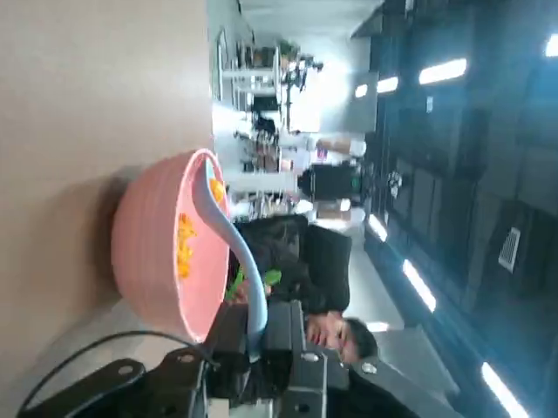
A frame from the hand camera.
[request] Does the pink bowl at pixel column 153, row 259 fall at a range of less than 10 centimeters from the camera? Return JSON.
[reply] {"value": false}
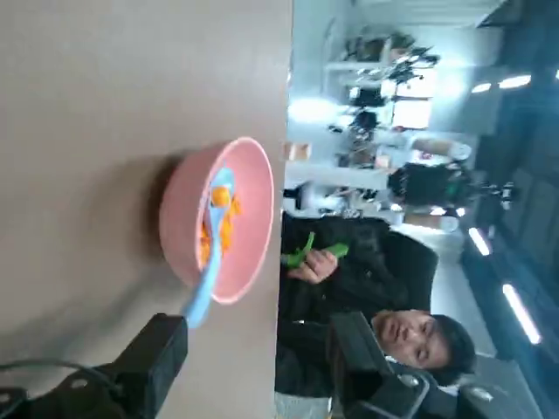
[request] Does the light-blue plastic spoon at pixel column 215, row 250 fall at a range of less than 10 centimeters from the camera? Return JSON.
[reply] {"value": false}
